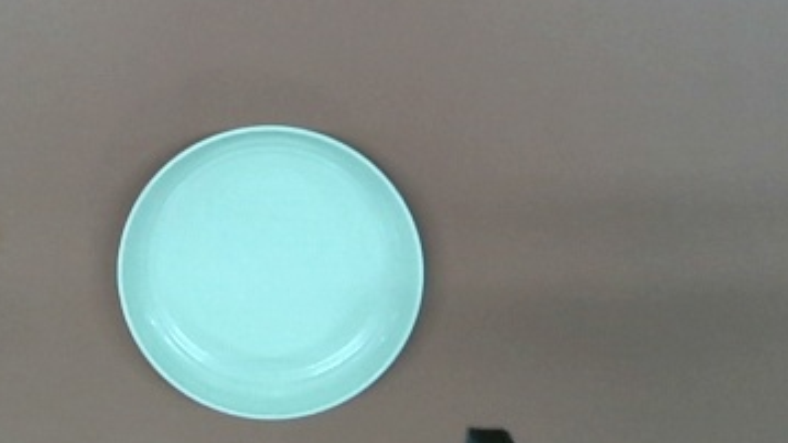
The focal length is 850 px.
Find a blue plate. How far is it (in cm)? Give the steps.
Position in the image: (268, 266)
Opposite edges: (119, 273), (422, 273)
Apparent size = 422 - 119 = 303 px
True size: about 19.8 cm
Distance = focal length * true size / apparent size = 850 * 19.8 / 303 = 55.5 cm
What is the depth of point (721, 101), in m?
0.552
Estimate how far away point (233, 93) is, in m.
0.558
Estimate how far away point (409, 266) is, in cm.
55.4
